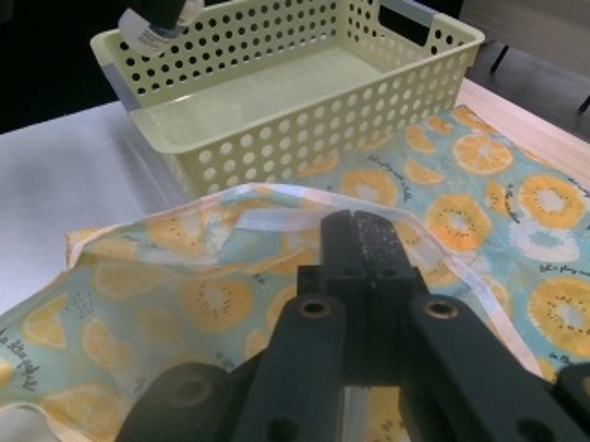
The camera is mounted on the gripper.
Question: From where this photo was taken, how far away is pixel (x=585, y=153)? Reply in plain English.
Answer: I'd say 37.1 cm.

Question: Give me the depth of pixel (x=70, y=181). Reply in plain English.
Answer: 36.7 cm.

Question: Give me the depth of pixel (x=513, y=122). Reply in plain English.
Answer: Looks like 41.1 cm.

